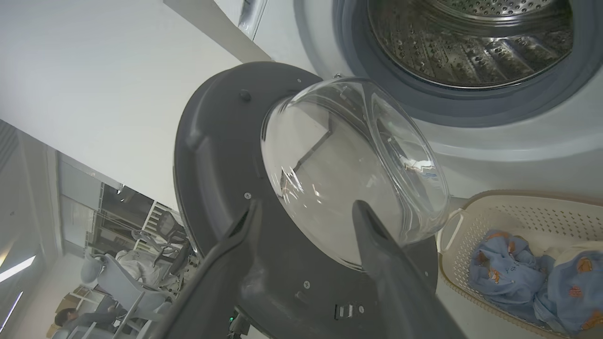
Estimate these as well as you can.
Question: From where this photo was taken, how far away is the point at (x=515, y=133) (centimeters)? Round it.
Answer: The camera is 37 cm from the point at (x=515, y=133).

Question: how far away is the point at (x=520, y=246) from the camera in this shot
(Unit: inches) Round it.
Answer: About 17 in from the camera.

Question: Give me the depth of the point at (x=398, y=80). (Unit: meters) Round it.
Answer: Depth: 0.46 m.

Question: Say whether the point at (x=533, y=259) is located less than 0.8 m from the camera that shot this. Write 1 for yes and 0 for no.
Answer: 1

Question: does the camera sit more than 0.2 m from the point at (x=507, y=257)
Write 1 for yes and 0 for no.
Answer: 1

